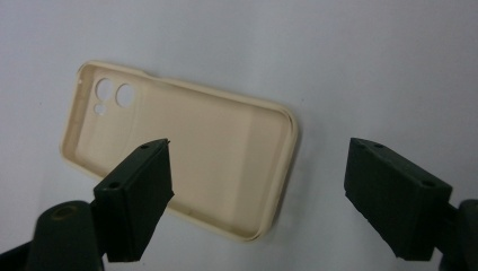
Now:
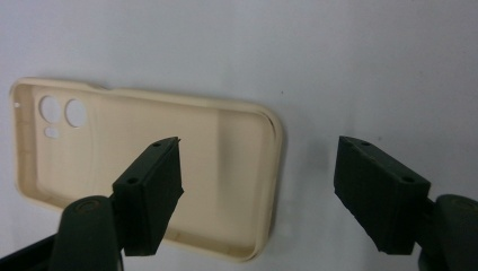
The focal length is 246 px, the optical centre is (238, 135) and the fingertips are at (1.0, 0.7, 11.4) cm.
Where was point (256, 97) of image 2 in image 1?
[280, 98]
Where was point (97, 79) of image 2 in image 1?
[151, 68]
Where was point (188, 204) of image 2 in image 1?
[205, 187]
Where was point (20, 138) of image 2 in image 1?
[74, 109]
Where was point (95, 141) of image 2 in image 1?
[135, 121]
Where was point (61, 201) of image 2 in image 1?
[93, 168]
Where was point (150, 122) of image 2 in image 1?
[185, 110]
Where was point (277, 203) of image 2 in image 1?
[285, 195]
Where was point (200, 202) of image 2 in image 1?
[215, 185]
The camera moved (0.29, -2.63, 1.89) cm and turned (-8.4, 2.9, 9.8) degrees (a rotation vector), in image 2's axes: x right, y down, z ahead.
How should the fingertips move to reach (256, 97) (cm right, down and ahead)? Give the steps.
Same point in image 1: (280, 98)
Lens distortion: small
With the camera's turn undone = (280, 98) rotated by (8.4, -2.9, -9.8) degrees = (258, 55)
Parallax in y = 55 - 97 = -42 px
Pixels from centre = 55 - 135 = -80 px
Depth = (focal length · move down - pixels from centre · move ahead) / parallax = (246 · (-2.63) - (-80) · 1.89) / (-42) = (-646.98 - (-151.2)) / (-42) = -495.78 / (-42) = 11.8 cm
Right of the camera = (x - centre x) · depth / focal length = (256 - 238) · 11.8 / 246 = 0.9 cm
Down from the camera = (y - centre y) · depth / focal length = (97 - 135) · 11.8 / 246 = -1.8 cm
Offset = (right, down, depth) - fingertips = (0.9, -1.8, 11.8) - (1.0, 0.7, 11.4) = (-0.1, -2.5, 0.4) cm
Would closing now pinch that exact spot? no
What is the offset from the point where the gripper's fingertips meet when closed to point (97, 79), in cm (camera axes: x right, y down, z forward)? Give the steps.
Same point in image 1: (151, 68)
Lens distortion: small
With the camera's turn undone = (151, 68) rotated by (8.4, -2.9, -9.8) degrees = (118, 44)
Parallax in y = 44 - 79 = -35 px
Pixels from centre = 44 - 135 = -91 px
Depth = (focal length · move down - pixels from centre · move ahead) / parallax = (246 · (-2.63) - (-91) · 1.89) / (-35) = (-646.98 - (-171.99)) / (-35) = -474.99 / (-35) = 13.6 cm
Right of the camera = (x - centre x) · depth / focal length = (97 - 238) · 13.6 / 246 = -7.8 cm
Down from the camera = (y - centre y) · depth / focal length = (79 - 135) · 13.6 / 246 = -3.1 cm
Offset = (right, down, depth) - fingertips = (-7.8, -3.1, 13.6) - (1.0, 0.7, 11.4) = (-8.8, -3.8, 2.2) cm
Would closing now pinch that exact spot? no
